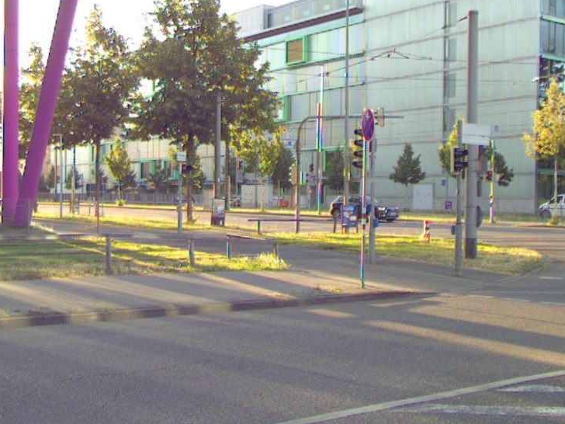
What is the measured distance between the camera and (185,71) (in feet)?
123

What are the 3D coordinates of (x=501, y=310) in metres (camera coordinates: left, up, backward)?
(-3.10, -1.37, -11.89)

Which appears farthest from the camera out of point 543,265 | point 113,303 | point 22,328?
point 543,265

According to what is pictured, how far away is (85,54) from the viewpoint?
48330 mm

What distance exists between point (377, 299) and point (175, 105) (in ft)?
85.4

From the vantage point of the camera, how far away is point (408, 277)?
16.8m

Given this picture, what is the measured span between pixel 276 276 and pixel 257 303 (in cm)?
299

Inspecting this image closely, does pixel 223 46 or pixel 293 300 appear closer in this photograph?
pixel 293 300

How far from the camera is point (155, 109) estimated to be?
127ft

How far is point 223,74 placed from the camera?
37798mm

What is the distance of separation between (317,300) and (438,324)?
102 inches

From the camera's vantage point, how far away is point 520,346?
8796 mm

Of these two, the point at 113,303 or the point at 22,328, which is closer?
the point at 22,328

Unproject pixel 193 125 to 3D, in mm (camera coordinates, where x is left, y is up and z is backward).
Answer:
(4494, 4145, -37857)

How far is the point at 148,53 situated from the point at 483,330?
30.1 metres

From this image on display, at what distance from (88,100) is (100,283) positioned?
35.5 m

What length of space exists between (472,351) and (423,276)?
28.8 feet

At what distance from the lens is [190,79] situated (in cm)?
3784

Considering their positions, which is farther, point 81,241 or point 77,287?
point 81,241

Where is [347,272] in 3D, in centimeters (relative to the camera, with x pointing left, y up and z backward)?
(-133, -125, -1720)

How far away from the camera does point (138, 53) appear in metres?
39.6

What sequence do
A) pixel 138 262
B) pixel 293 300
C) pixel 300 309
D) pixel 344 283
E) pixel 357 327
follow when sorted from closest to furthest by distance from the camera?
pixel 357 327 → pixel 300 309 → pixel 293 300 → pixel 344 283 → pixel 138 262

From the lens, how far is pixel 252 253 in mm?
19509
